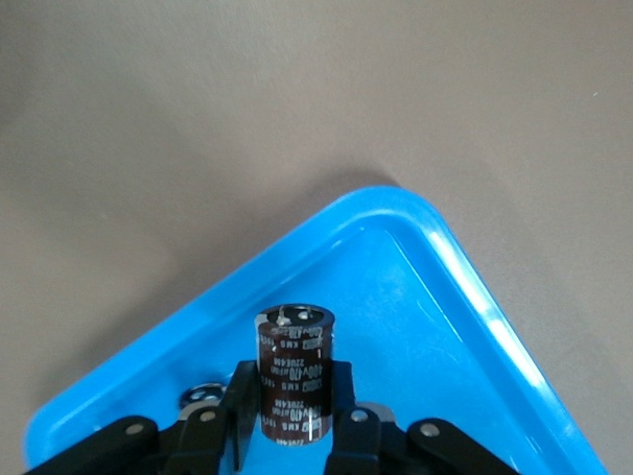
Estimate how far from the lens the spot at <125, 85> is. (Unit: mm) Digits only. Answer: 213
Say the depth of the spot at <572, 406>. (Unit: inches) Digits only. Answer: 9.4
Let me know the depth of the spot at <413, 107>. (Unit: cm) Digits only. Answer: 21.2
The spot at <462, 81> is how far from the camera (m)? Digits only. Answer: 0.209
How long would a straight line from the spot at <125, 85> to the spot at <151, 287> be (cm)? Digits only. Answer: 11.0
